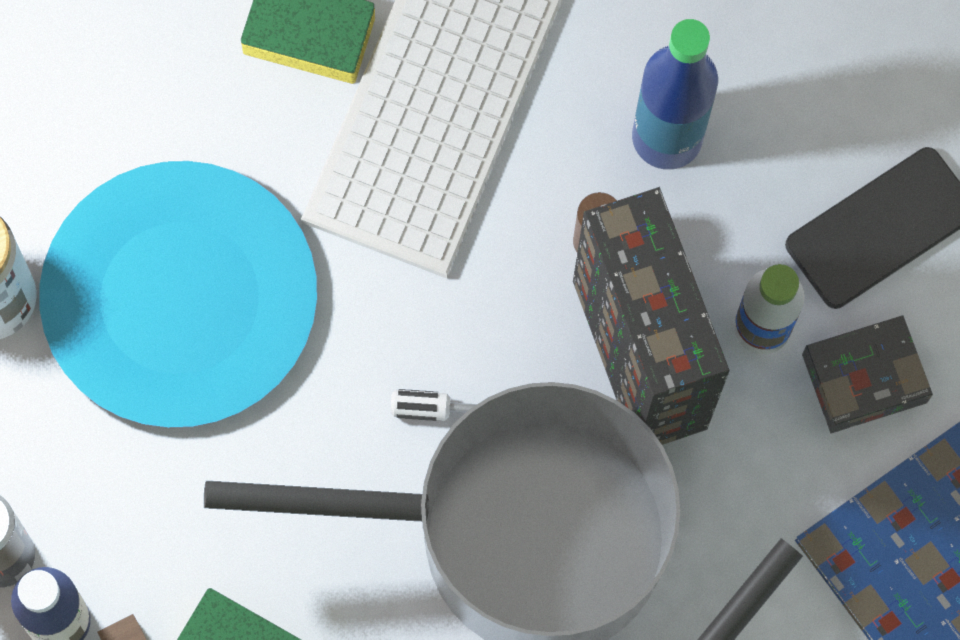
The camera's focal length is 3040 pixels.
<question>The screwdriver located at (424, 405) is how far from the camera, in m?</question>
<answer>2.46m</answer>
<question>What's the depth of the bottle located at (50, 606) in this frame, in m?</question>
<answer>2.30m</answer>
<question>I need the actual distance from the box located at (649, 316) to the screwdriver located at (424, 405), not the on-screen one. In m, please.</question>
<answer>0.24m</answer>
